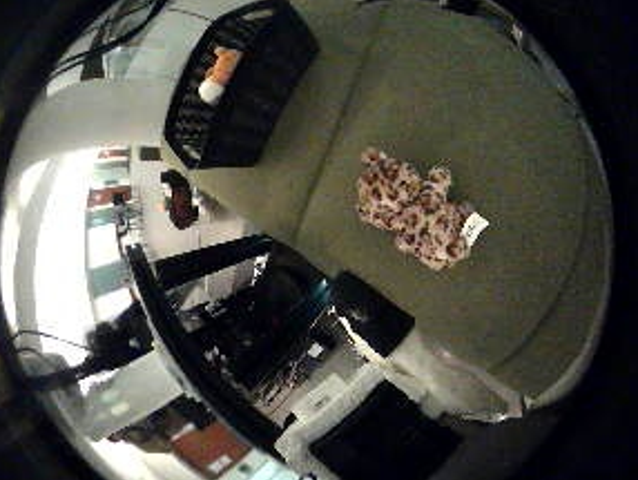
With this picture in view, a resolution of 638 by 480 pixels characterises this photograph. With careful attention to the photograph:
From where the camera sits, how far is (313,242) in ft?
1.100

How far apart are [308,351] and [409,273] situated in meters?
0.494

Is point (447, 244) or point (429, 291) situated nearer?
point (447, 244)

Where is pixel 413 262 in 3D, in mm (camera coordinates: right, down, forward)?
(152, 35, 249)

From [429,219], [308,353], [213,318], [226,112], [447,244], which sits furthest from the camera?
[308,353]

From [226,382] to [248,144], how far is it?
1.360 feet

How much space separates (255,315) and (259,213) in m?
0.463

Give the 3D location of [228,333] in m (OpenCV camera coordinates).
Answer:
(-0.332, 0.351, 0.521)

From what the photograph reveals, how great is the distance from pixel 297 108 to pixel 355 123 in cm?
12.6

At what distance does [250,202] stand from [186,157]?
183 millimetres

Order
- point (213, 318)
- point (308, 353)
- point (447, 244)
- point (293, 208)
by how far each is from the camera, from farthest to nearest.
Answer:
point (308, 353), point (213, 318), point (293, 208), point (447, 244)

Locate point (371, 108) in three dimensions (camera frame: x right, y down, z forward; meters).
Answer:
(0.088, -0.211, 0.223)

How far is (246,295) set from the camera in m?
0.590

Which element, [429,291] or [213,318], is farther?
[213,318]

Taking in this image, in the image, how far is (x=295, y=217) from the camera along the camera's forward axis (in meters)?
0.341

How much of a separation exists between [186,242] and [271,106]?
211.1 cm

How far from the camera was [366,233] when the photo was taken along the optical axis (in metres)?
0.277

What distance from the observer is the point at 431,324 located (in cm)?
25.0

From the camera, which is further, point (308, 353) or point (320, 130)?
point (308, 353)

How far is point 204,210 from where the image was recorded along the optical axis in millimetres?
1347

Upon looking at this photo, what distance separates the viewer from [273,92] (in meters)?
0.235

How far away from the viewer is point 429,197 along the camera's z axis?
15.4 centimetres

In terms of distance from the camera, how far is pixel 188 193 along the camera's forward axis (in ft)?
3.256
